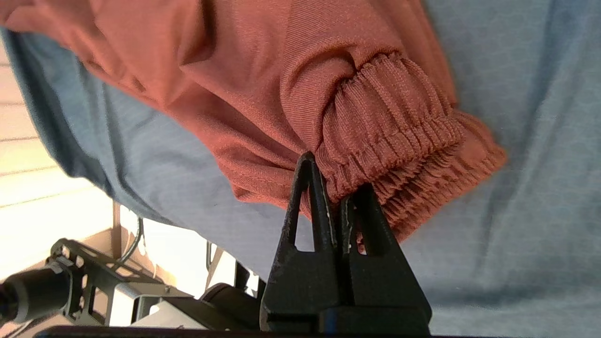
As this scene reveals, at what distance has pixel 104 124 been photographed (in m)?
0.330

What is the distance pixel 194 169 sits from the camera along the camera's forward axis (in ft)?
0.941

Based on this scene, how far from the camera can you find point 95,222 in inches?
55.37

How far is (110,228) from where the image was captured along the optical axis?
1.484 metres

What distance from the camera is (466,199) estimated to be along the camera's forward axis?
165 mm

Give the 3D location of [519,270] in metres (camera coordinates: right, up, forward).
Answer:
(0.114, -0.053, 0.157)

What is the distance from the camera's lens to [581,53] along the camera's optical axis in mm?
119

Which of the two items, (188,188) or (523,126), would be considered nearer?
(523,126)

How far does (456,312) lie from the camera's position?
0.183 metres

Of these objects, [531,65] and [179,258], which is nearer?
[531,65]

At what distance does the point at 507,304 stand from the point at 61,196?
1.528 metres

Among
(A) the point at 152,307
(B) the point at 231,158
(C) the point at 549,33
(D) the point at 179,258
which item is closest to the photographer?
(C) the point at 549,33

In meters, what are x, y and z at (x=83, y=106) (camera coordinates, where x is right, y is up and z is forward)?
(-0.253, 0.074, 0.349)

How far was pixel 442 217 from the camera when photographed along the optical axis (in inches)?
6.83

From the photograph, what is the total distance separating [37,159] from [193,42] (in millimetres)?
1284

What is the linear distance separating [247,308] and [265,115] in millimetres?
454

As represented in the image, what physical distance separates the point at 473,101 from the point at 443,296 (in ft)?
0.386
